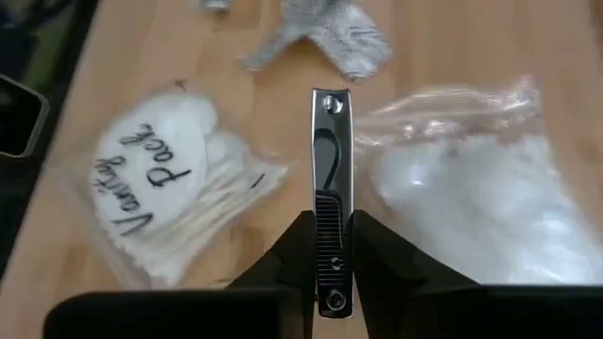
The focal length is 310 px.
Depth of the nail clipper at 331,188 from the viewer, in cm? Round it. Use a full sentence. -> The distance from the camera to the nail clipper at 331,188 is 10 centimeters.
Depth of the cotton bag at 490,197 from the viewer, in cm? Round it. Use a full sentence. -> The distance from the camera to the cotton bag at 490,197 is 11 centimeters.
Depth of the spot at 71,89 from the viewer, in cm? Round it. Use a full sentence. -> The distance from the camera to the spot at 71,89 is 21 centimeters.
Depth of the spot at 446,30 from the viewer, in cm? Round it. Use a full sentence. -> The distance from the camera to the spot at 446,30 is 17 centimeters.
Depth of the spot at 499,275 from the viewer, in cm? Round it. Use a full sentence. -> The distance from the camera to the spot at 499,275 is 10 centimeters.
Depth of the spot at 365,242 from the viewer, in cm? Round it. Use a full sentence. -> The distance from the camera to the spot at 365,242 is 8 centimeters.
